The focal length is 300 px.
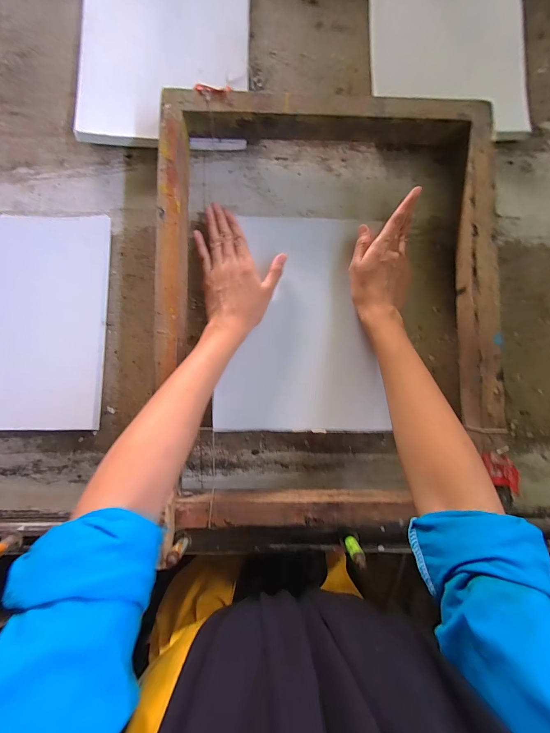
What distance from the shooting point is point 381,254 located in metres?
0.35

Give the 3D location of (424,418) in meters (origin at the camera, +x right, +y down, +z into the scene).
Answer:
(0.138, 0.048, 0.280)

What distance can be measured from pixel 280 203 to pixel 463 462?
1.202 feet

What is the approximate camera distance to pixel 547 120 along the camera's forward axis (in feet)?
1.39

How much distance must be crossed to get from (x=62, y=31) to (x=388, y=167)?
48.2 centimetres

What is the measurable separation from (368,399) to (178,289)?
0.27 meters

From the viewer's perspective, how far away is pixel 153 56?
1.327 feet

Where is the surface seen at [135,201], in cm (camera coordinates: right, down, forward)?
(-18.5, -22.0, 40.3)

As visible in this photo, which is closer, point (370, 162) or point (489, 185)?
point (489, 185)

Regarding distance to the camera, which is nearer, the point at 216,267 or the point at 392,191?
the point at 216,267

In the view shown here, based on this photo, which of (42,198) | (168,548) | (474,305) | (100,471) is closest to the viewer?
(100,471)

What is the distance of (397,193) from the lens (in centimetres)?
41.1

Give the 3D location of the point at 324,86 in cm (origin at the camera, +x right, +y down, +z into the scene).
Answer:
(6.8, -39.0, 42.2)

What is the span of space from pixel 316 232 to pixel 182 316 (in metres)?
0.21

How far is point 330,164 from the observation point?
412mm

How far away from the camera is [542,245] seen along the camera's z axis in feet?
1.34

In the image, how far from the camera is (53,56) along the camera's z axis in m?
0.41

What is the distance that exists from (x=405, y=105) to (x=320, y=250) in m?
0.20

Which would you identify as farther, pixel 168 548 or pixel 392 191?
pixel 392 191

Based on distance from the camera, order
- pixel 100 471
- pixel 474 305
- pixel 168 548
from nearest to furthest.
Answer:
pixel 100 471
pixel 168 548
pixel 474 305

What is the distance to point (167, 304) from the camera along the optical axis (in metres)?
0.34

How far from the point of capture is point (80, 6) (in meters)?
0.41

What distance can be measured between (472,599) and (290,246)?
383 millimetres
